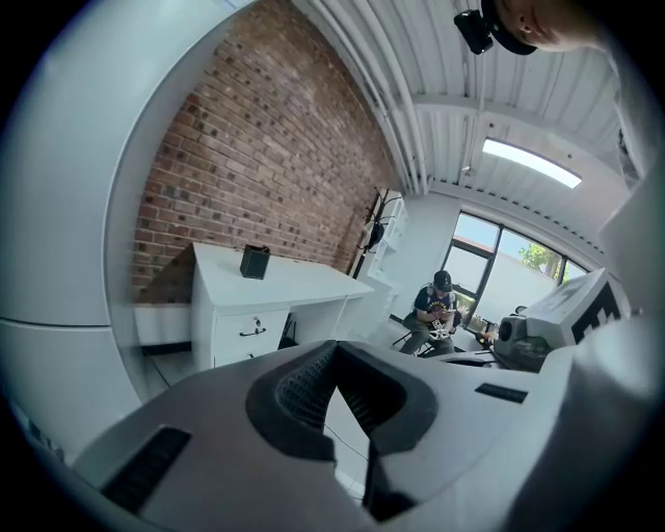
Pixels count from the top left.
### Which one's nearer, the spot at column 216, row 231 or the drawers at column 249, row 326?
The drawers at column 249, row 326

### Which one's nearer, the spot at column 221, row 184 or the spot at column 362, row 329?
The spot at column 221, row 184

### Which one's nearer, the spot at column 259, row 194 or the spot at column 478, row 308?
The spot at column 259, row 194

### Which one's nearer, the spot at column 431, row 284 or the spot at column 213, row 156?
The spot at column 213, row 156

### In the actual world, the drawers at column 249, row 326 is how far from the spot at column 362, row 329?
173.8 centimetres

